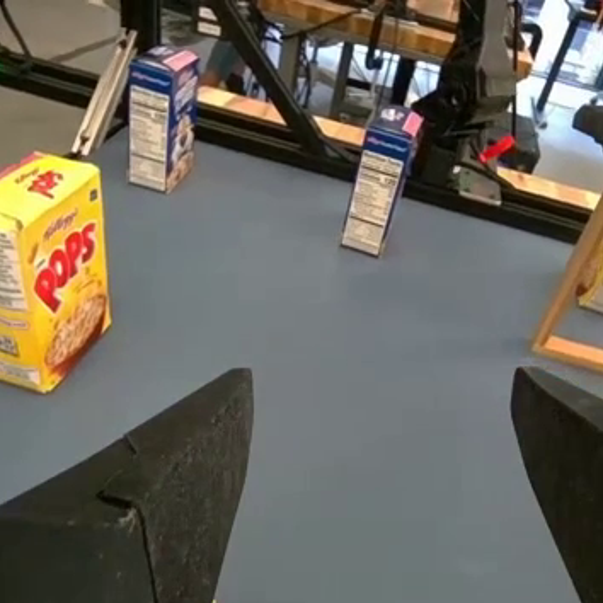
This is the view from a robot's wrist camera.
> Does the blue box located at <164, 68> fit in 33 millimetres of space side to side? Answer yes or no.
no
> Hey, which is nearer the camera, the yellow box located at <28, 220> or the blue box located at <164, 68>?
the yellow box
